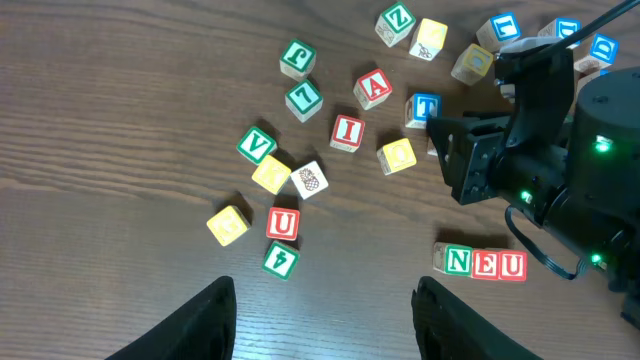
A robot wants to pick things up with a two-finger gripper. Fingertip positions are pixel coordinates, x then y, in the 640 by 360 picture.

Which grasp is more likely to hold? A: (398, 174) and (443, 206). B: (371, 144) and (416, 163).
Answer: B

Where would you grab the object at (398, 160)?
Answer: [[371, 140], [413, 176]]

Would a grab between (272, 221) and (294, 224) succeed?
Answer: No

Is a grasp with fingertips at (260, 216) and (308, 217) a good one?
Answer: Yes

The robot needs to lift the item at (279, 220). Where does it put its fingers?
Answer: [[259, 219], [307, 226]]

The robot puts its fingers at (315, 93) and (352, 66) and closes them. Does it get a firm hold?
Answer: No

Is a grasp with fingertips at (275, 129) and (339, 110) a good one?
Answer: No

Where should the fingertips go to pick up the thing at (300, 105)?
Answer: [[284, 119], [322, 90]]

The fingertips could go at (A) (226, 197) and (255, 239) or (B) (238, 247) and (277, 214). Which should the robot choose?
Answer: A

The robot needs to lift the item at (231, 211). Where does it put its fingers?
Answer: [[211, 240], [253, 208]]

